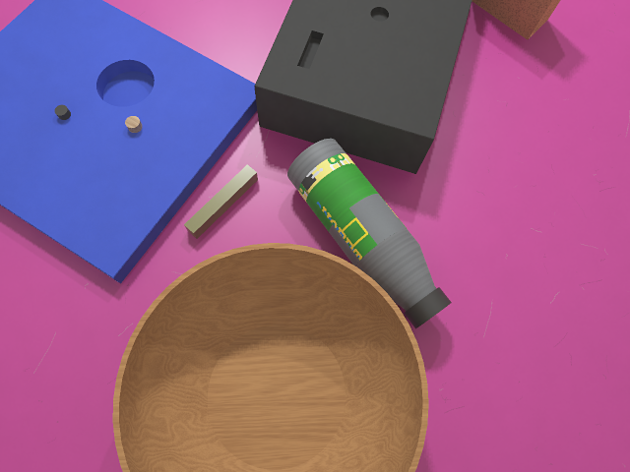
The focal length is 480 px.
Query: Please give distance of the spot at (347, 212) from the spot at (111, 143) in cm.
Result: 19 centimetres
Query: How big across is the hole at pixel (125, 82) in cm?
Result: 5 centimetres
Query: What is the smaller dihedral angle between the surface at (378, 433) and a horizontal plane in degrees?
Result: 48 deg
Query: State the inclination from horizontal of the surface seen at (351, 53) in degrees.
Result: 0 deg
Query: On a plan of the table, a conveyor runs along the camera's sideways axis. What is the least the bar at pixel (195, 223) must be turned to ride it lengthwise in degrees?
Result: 49 deg
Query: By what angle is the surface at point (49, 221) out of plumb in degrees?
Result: 90 deg
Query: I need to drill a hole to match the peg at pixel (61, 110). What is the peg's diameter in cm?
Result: 1 centimetre
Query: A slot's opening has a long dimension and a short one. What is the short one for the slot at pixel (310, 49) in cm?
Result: 1 centimetre
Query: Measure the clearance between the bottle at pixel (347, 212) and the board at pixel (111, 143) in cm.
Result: 6 centimetres
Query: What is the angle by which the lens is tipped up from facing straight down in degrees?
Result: 20 deg
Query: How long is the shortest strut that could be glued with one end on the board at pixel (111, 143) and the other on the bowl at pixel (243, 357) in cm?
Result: 6 centimetres
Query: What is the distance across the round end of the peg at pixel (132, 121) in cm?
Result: 1 centimetre
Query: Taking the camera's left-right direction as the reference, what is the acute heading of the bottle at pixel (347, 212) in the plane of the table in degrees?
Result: 55 deg
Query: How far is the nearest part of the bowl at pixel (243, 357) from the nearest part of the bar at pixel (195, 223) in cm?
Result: 5 centimetres
